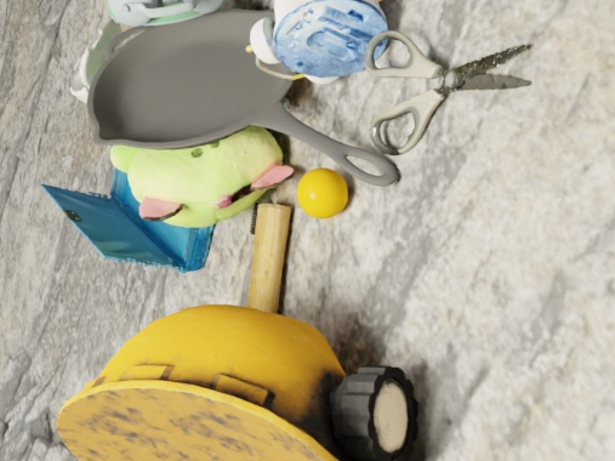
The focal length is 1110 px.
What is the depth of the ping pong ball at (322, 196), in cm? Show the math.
Endpoints: (295, 193), (349, 193)
Physical size ≈ 4.2 cm
Apparent size = 349 - 295 = 54 px
Depth = focal length * physical size / apparent size = 1110 * 4.2 / 54 = 86.3 cm
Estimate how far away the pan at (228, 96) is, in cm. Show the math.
Endpoints: (89, 114), (393, 161)
Physical size ≈ 26.1 cm
Apparent size = sqrt((393 - 89)^2 + (161 - 114)^2) = 308 px
Depth = focal length * physical size / apparent size = 1110 * 26.1 / 308 = 94.1 cm
